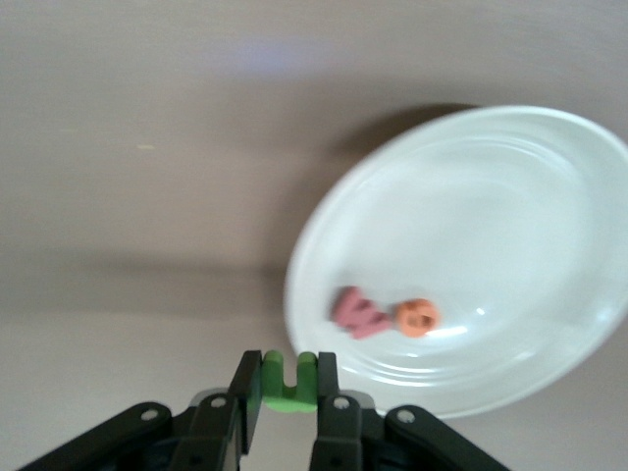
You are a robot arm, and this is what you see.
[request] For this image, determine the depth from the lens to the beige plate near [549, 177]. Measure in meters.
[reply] Looks like 0.195 meters.
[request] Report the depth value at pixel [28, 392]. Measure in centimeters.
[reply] It's 23.8 centimeters away.
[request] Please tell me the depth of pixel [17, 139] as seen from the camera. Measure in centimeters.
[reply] Pixel [17, 139] sits about 17.0 centimeters away.
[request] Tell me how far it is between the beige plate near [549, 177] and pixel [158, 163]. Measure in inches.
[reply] Just about 7.8 inches.
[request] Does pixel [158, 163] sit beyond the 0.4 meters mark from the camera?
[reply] Nope.
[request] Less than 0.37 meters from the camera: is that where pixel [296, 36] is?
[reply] Yep.
